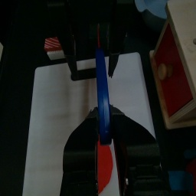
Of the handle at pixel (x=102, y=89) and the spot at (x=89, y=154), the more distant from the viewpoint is the handle at pixel (x=102, y=89).
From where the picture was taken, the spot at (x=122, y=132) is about 0.087 m away.
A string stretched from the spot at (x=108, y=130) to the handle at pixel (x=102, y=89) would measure 0.036 m.
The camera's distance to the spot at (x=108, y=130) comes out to 0.116 m.
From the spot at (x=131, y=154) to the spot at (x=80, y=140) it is 0.033 m.
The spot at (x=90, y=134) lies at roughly 0.086 m from the camera.
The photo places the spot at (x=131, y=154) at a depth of 0.072 m.
